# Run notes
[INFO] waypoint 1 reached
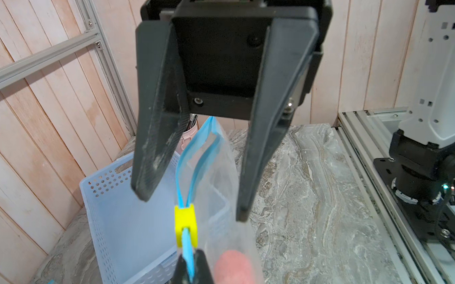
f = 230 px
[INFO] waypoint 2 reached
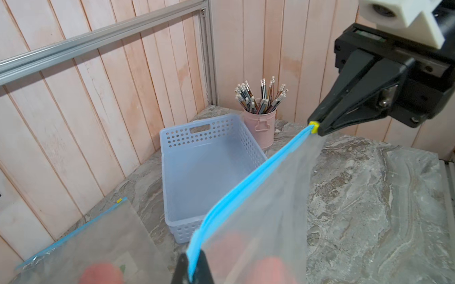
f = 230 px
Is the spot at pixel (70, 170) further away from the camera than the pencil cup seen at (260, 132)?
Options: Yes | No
No
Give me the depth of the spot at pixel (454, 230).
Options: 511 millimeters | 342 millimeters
511 millimeters
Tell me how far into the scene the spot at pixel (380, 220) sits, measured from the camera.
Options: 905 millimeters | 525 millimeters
525 millimeters
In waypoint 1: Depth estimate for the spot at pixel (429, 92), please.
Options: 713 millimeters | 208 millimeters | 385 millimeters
385 millimeters
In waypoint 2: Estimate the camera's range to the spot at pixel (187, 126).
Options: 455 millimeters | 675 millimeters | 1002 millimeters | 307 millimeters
675 millimeters
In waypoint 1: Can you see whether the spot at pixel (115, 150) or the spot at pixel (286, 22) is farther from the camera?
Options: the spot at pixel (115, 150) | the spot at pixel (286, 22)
the spot at pixel (115, 150)
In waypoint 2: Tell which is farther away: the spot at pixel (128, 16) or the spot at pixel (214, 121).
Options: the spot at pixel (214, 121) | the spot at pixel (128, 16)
the spot at pixel (214, 121)
